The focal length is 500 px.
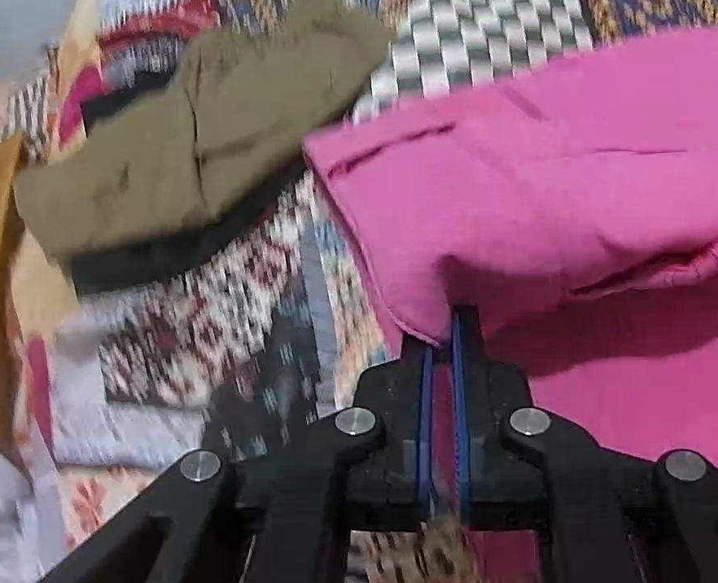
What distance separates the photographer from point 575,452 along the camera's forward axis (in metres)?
0.071

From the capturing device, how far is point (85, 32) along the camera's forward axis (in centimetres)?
51.8

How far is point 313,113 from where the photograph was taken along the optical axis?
1.080ft

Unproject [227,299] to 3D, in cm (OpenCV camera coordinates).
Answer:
(-8.4, 0.7, 31.4)

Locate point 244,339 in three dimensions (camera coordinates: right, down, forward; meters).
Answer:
(-0.063, 0.027, 0.270)

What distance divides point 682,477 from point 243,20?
1.907 feet

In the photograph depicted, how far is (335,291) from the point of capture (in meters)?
0.233

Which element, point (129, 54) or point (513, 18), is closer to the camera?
point (513, 18)

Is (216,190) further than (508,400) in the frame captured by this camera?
Yes

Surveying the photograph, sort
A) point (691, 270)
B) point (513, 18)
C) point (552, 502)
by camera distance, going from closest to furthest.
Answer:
point (552, 502), point (691, 270), point (513, 18)

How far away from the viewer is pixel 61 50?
57.9 centimetres

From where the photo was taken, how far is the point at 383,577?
141 mm

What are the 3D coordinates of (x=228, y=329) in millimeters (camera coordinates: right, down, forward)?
(-84, 26, 315)

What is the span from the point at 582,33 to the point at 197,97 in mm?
317

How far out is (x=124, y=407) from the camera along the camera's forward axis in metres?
0.295

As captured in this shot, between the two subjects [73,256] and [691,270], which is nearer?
[691,270]

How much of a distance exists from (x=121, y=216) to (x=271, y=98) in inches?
5.74

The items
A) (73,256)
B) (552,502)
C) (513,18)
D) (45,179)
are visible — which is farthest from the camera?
(45,179)

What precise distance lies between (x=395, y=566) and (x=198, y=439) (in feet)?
0.582

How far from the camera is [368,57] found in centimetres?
33.6

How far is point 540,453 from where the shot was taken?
72 mm

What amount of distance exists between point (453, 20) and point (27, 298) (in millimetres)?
386

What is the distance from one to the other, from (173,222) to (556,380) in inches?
11.37
